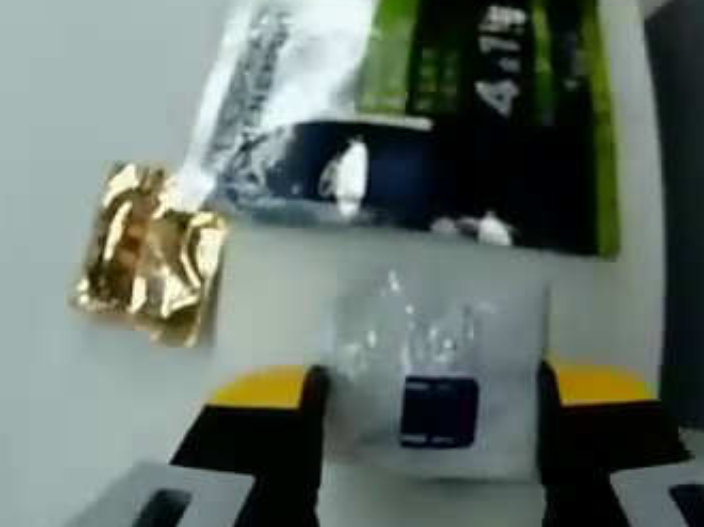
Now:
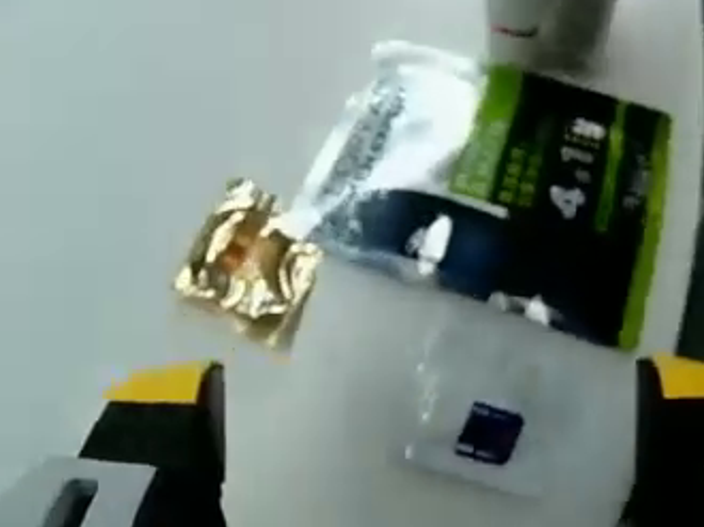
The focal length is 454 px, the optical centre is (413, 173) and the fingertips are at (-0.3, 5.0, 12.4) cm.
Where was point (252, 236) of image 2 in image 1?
[145, 222]
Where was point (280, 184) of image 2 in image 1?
[166, 158]
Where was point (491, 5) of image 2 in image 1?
out of view
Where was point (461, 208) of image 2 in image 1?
[376, 128]
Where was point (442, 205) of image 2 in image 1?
[353, 131]
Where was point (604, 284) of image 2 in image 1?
[564, 183]
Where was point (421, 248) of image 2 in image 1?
[337, 186]
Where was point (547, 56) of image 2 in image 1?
out of view
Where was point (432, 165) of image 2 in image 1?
[332, 87]
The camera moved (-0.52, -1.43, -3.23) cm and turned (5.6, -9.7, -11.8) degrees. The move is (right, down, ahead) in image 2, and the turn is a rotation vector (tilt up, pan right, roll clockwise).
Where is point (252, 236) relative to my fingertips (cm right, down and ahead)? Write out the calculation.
In image 1: (145, 222)
Lens distortion: too large to triangulate
Estimated depth ≈ 19.6 cm
Right of the camera ≈ -7.3 cm
Down from the camera ≈ 2.8 cm
From the fingertips = (right, down, depth) - fingertips = (-7.3, 2.8, 19.6) - (-0.3, 5.0, 12.4) = (-7.0, -2.2, 7.2) cm
Is that point where the fingertips would close? no
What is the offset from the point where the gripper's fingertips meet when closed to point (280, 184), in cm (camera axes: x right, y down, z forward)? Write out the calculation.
In image 1: (166, 158)
Lens distortion: too large to triangulate
Estimated depth ≈ 20.8 cm
Right of the camera ≈ -6.3 cm
Down from the camera ≈ 0.5 cm
From the fingertips = (right, down, depth) - fingertips = (-6.3, 0.5, 20.8) - (-0.3, 5.0, 12.4) = (-6.0, -4.5, 8.4) cm
Is that point where the fingertips would close? no
